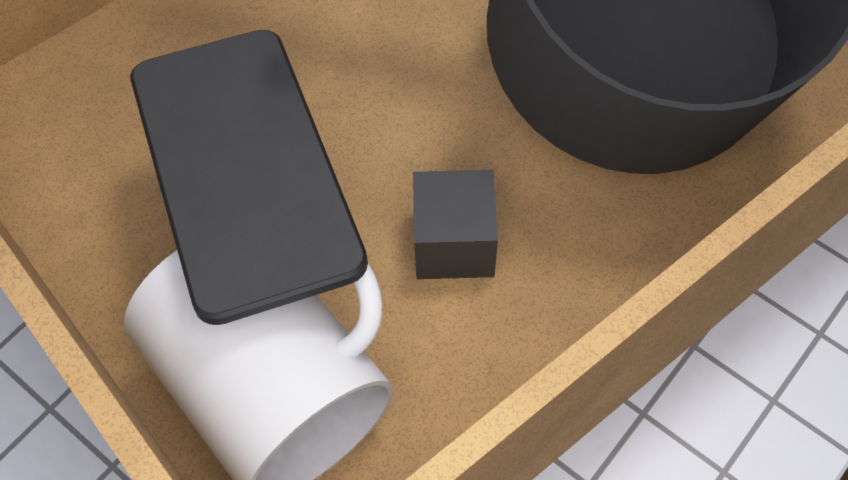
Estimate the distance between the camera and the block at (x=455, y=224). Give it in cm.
51.4 centimetres
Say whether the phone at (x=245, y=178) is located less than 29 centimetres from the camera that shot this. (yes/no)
no
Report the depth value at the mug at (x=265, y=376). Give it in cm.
43.7 centimetres
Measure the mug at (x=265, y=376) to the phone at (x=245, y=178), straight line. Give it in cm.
9.1 centimetres
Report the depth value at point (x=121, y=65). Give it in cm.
61.7 centimetres
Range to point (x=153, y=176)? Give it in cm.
58.0 centimetres
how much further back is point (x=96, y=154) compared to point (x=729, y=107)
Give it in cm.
13.2 centimetres
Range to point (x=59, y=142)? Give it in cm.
59.2 centimetres
